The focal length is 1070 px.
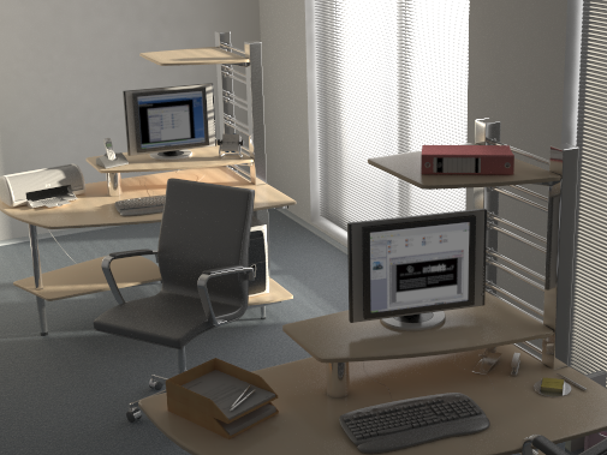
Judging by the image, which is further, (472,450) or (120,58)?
(120,58)

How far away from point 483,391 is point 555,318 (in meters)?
0.38

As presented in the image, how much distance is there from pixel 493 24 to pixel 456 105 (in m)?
0.65

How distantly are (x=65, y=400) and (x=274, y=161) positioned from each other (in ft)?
10.7

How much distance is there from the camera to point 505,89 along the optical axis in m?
5.30

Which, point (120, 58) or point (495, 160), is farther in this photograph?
point (120, 58)

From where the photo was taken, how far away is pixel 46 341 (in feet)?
19.9

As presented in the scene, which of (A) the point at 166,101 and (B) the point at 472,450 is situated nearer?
(B) the point at 472,450

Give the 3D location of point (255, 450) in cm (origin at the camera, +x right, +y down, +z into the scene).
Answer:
(-15, 71, 342)

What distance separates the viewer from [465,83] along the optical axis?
18.9 ft

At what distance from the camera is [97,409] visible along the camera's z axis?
5.27 metres

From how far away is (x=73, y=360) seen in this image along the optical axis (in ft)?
19.1

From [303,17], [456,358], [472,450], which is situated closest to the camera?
[472,450]

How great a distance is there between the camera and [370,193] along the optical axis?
6.96 metres

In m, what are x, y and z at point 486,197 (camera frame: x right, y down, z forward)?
(0.71, -0.12, 4.10)

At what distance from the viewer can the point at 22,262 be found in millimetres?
7295

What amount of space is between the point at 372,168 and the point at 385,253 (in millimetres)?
3148

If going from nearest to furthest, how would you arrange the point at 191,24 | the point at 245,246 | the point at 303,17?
the point at 245,246 < the point at 303,17 < the point at 191,24

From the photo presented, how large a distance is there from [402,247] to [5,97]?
14.5 ft

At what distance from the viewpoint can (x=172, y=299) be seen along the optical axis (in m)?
5.27

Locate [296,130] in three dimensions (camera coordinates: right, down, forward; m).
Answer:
(-0.05, -0.71, 7.73)

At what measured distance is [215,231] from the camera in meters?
5.14

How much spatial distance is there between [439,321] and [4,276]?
3969 mm
